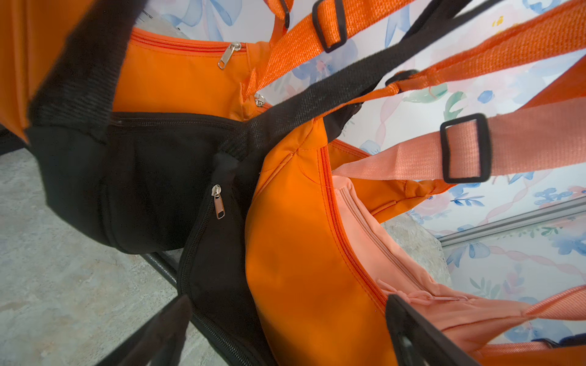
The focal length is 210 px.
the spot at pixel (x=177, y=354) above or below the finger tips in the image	Below
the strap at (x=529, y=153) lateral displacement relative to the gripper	Right: 164 mm
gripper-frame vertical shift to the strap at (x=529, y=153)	Up: 44 mm
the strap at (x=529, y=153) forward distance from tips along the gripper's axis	71 mm
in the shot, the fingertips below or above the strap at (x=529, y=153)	Below
